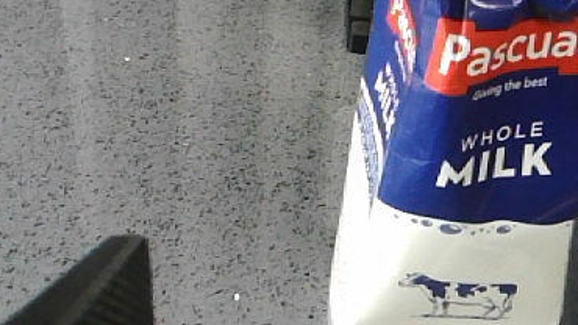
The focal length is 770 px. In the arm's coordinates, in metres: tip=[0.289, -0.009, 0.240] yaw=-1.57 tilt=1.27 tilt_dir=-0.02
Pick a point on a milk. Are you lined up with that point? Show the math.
Milk: at (480, 128)
Going straight down, the gripper lands: below the image
Error right in the image ~ 0.034 m
Error up in the image ~ 0.085 m
Image right, in the arm's axes = (cos(yaw), sin(yaw)) = (cos(-1.57), sin(-1.57)) = (0.001, -1.000)
Image up, in the arm's axes = (-sin(yaw), cos(yaw)) = (1.000, 0.001)
Move = error right * image right + error up * image up = 0.034 * (0.001, -1.000) + 0.085 * (1.000, 0.001) = (0.085, -0.034) m
Goal = tip + move = (0.289, -0.009) + (0.085, -0.034) = (0.374, -0.043) m
Distance to move = sqrt(0.085**2 + (-0.034)**2) = 0.092 m
Lined up (within 0.02 m)? 0.092 >= 0.02, so no
